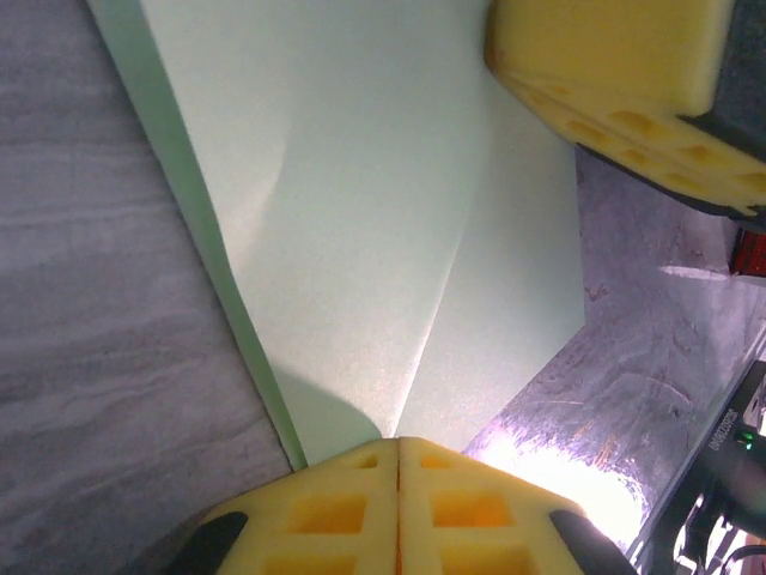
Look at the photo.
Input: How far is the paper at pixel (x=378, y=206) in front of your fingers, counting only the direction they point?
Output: 1.0 centimetres
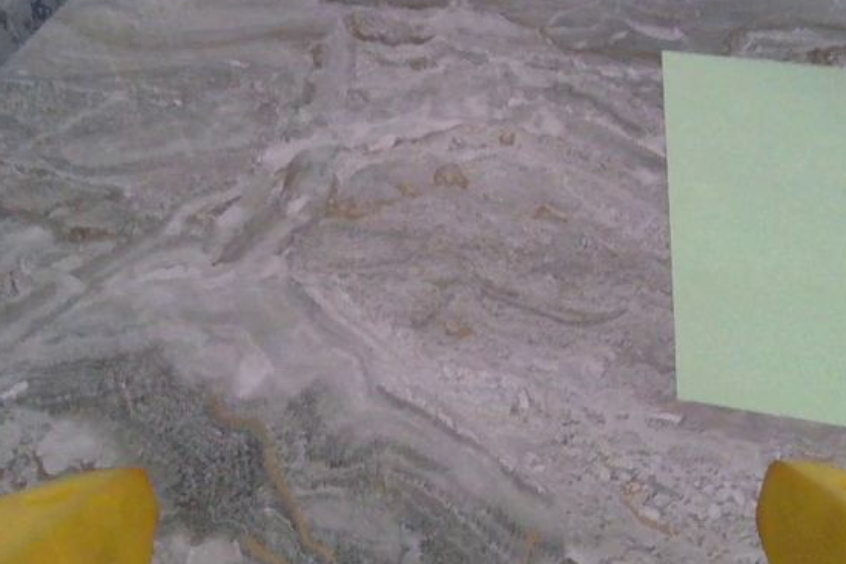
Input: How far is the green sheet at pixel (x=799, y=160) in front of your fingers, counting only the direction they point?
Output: 17.4 centimetres
